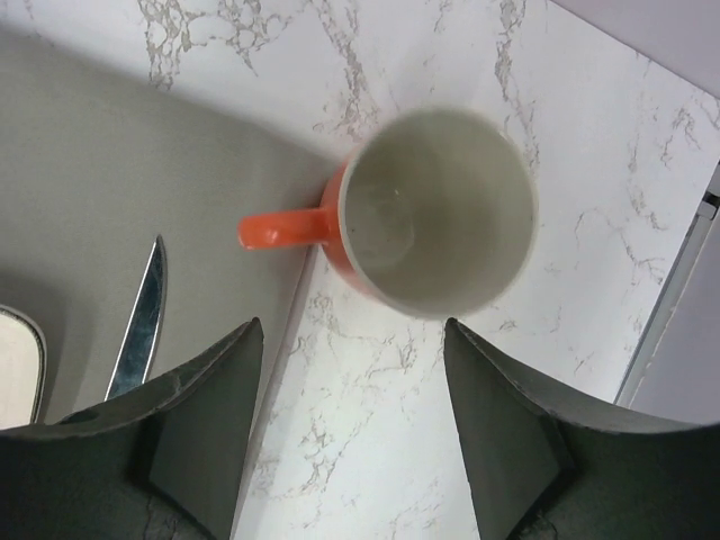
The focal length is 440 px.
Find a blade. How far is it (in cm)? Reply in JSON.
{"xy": [141, 338], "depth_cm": 24.4}
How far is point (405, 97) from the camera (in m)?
0.258
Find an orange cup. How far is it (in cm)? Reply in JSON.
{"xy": [423, 222], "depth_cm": 26.3}
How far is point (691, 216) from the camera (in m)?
0.321
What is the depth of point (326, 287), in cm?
27.0
